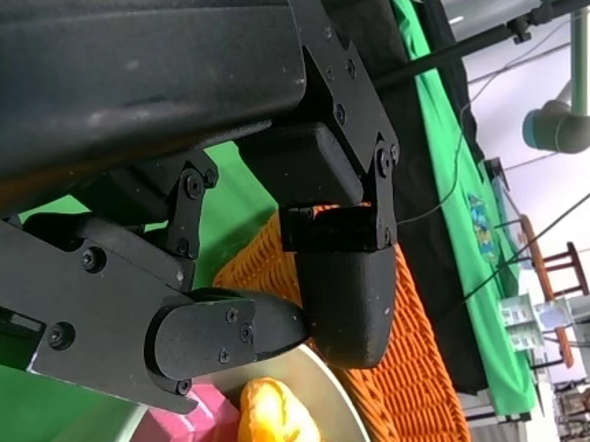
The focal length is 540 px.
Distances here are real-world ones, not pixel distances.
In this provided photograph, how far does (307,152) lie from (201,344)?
0.053 metres

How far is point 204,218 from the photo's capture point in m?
0.369

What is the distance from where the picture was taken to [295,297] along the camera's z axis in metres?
0.316

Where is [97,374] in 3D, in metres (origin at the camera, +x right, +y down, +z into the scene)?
(-0.037, 0.029, 0.102)

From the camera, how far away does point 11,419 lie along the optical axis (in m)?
0.210

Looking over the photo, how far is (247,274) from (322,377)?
105mm

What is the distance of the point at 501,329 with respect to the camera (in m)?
0.963

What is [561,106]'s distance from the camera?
4.816 ft

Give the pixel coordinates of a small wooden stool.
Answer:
[555,268]

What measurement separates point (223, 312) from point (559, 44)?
1992 millimetres

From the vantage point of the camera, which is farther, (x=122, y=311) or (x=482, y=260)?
(x=482, y=260)

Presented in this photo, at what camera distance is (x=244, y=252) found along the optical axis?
34.6 cm

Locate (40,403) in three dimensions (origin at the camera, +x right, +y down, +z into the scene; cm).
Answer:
(-10.6, 7.6, 22.3)

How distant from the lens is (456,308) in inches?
37.73

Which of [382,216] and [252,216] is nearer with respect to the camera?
[382,216]

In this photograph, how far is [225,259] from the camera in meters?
0.372

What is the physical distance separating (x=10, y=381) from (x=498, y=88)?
195.0 cm
